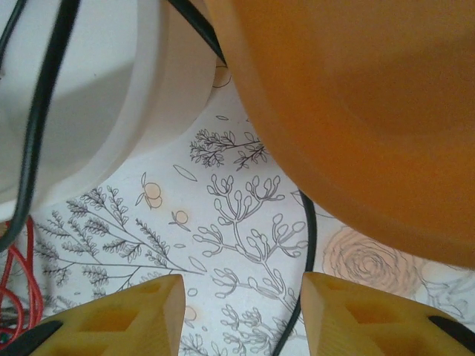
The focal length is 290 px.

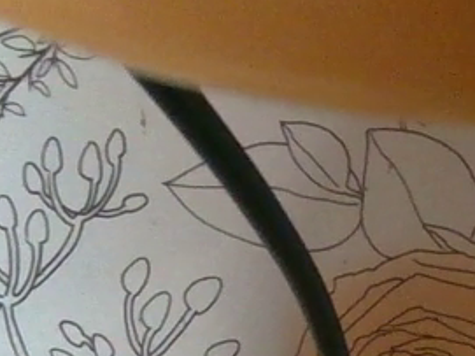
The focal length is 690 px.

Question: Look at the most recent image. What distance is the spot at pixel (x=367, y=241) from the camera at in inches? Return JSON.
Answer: {"value_in": 3.4}

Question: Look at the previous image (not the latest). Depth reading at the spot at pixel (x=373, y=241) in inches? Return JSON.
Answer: {"value_in": 4.7}

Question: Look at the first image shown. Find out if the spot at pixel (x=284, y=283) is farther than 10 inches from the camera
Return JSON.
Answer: {"value": false}

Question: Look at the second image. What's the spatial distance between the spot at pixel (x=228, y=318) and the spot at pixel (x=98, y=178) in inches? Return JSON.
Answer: {"value_in": 1.0}

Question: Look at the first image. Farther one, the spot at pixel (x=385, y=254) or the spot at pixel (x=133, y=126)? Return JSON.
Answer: {"value": "spot at pixel (x=385, y=254)"}

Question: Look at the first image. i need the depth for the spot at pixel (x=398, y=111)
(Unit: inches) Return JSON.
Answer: {"value_in": 4.0}

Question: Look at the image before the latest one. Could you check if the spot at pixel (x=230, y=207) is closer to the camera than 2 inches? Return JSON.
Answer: {"value": false}

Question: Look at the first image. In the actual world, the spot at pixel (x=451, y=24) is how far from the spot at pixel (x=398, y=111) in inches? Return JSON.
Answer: {"value_in": 1.2}

